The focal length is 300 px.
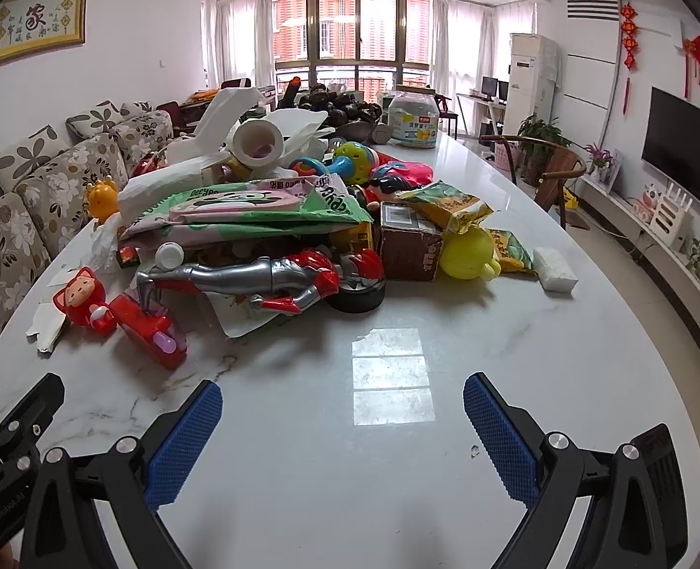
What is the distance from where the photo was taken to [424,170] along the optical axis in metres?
0.41

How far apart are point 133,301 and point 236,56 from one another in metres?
4.69

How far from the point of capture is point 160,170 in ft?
0.88

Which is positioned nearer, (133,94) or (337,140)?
(337,140)

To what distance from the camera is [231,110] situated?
10.71 inches

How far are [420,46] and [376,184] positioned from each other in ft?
15.83

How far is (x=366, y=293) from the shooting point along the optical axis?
0.721ft

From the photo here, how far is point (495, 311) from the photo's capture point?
0.761 feet

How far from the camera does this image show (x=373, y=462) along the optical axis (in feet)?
0.47

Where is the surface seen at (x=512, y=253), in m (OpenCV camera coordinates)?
(0.165, -0.033, 0.273)

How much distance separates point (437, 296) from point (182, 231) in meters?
0.21

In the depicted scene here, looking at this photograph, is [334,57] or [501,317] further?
[334,57]

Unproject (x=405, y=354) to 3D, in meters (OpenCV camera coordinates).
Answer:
(0.038, 0.048, 0.199)

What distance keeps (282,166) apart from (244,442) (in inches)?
10.70

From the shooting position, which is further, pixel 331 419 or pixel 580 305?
pixel 580 305

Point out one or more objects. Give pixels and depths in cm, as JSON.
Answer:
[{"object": "white marble table", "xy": [389, 472], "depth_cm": 13.8}, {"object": "small white block", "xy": [555, 275], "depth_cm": 24.3}, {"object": "yellow snack packet", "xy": [446, 202], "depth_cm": 22.8}, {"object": "red toy block", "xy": [150, 329], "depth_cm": 15.9}]

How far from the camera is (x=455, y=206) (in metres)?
0.23

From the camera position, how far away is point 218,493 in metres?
0.12
